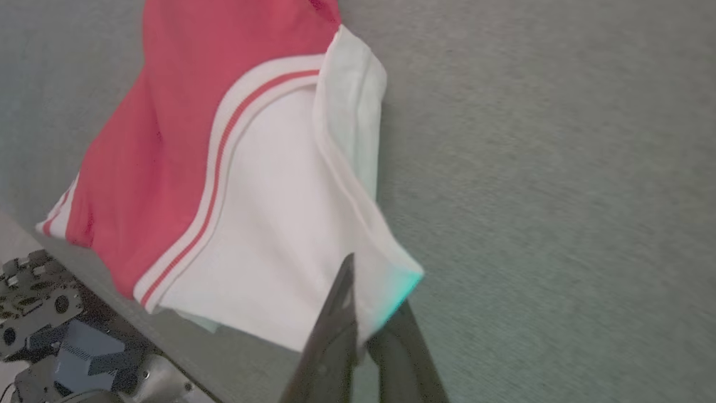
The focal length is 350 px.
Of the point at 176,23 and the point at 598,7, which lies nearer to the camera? The point at 598,7 is closer to the camera.
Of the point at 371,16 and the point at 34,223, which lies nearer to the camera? The point at 371,16 is closer to the camera.
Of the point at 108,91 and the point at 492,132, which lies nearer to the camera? The point at 492,132 is closer to the camera.
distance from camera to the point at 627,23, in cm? Around 17.0 cm.
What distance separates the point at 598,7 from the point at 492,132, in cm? Approximately 8.2 cm.
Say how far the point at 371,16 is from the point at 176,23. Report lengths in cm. About 10.9 cm, straight-line.
